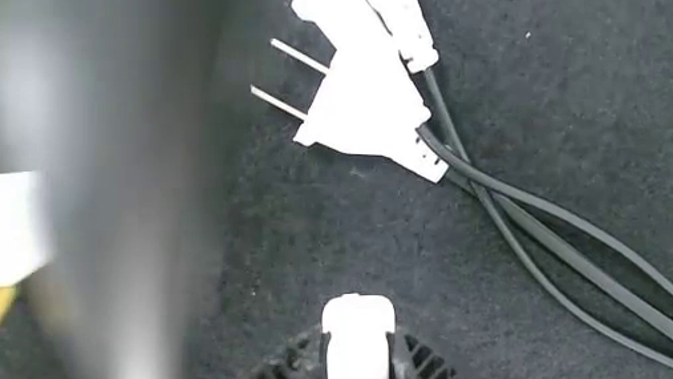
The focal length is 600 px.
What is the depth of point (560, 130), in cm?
15.9
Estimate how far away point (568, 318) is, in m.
0.173
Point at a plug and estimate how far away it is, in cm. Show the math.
Position in the image: (368, 109)
Opposite edges: (342, 152), (371, 47)
Size in pixels = √((371 − 342)² + (152 − 47)²) = 109 px
Real size ≈ 2.7 cm
Depth = focal length × real size / size in pixels = 600 × 2.7 / 109 = 14.9 cm
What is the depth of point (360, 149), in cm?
15.7
